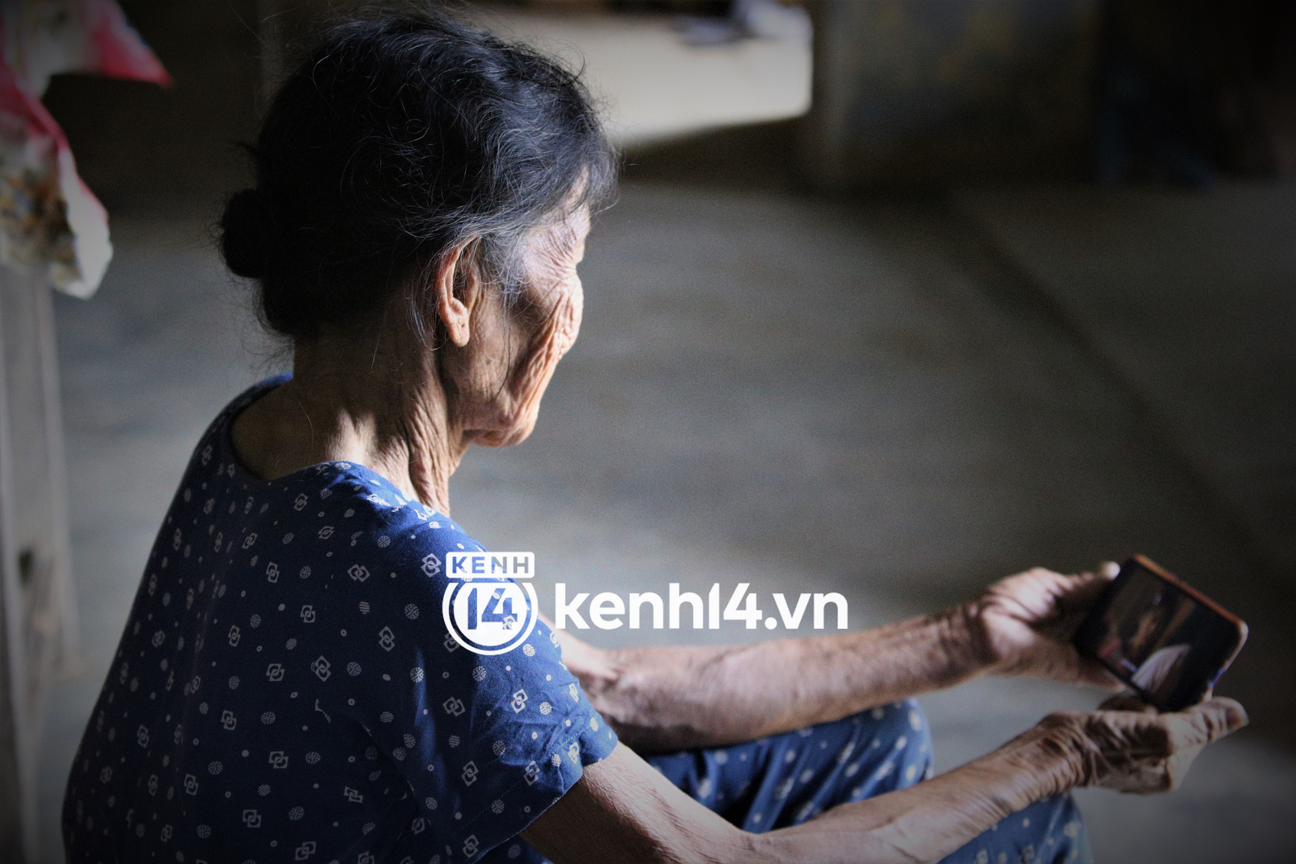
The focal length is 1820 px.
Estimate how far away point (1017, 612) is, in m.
1.533
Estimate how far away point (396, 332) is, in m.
1.232
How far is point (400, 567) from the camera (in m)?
1.133
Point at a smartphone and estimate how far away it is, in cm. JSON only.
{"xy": [1160, 636], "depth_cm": 142.7}
